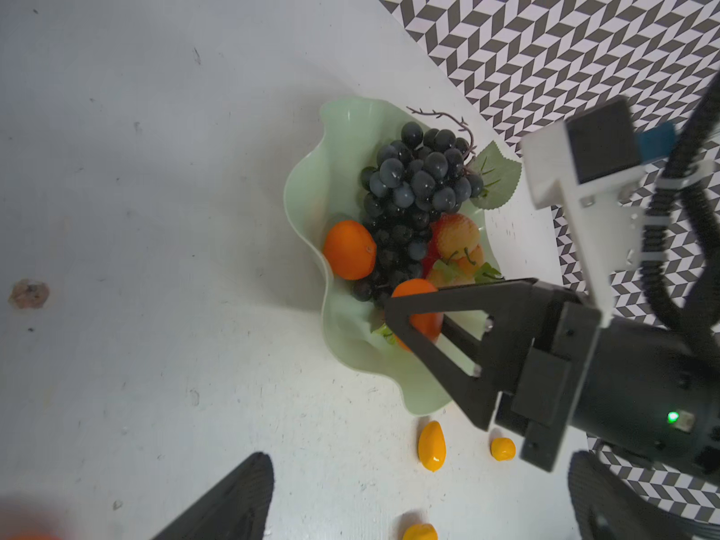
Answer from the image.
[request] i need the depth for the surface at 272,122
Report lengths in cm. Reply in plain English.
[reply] The camera is separated from the surface at 272,122 by 23.6 centimeters.
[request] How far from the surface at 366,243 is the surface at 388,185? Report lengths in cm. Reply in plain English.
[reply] A straight line from the surface at 388,185 to the surface at 366,243 would be 4.3 centimeters long.
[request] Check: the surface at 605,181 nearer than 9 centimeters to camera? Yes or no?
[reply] No
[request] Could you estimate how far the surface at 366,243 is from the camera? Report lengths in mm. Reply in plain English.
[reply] The depth of the surface at 366,243 is 229 millimeters.
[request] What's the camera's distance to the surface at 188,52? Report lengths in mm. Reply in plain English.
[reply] The distance between the lens and the surface at 188,52 is 209 millimeters.
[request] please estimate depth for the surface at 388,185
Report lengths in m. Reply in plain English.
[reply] Looking through the camera, the surface at 388,185 is about 0.221 meters away.
